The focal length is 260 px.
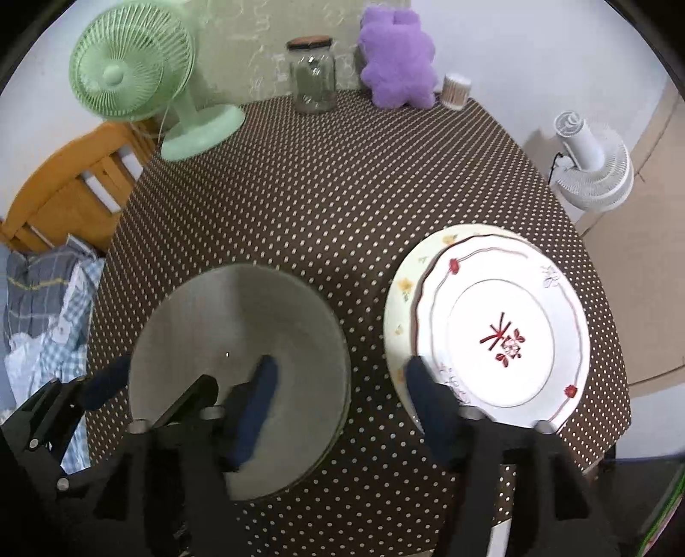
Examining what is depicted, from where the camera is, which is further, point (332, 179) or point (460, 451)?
point (332, 179)

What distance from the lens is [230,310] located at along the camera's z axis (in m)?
0.148

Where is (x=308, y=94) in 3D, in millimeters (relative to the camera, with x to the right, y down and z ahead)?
(-52, -320, 336)

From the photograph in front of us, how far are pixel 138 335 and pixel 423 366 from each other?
28.6 centimetres

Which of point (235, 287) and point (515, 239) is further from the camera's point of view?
point (515, 239)

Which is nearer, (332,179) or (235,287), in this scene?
(235,287)

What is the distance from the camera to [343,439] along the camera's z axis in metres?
0.190

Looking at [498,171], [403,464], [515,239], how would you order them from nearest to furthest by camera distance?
[403,464]
[515,239]
[498,171]

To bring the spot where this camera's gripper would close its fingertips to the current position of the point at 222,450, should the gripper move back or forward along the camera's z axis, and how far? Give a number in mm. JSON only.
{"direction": "back", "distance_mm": 69}

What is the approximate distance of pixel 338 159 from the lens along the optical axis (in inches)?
12.65

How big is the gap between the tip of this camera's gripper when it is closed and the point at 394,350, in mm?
59

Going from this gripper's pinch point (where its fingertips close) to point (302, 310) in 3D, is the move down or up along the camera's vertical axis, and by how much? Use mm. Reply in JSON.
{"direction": "up", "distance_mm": 28}

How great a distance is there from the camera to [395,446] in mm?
186

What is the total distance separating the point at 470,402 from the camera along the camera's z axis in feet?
0.541

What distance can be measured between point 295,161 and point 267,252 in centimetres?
14.9

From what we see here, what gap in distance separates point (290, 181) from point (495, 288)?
0.862 ft

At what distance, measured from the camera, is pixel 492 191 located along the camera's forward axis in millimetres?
298

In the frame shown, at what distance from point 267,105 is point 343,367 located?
0.520 metres

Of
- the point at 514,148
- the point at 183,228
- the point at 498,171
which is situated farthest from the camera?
the point at 514,148

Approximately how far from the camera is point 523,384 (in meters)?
0.172

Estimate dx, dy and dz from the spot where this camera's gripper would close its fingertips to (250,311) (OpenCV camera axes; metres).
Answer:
(-0.054, -0.026, 0.019)

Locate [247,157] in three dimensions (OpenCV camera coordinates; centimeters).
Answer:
(-13.6, -19.8, 33.3)

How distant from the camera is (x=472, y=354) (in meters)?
0.187

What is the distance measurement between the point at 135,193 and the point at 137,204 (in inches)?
1.55

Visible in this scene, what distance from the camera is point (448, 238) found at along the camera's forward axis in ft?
0.701

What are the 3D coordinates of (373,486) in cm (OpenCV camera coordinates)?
(2.7, 15.7, 17.2)

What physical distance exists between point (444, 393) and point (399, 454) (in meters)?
0.137
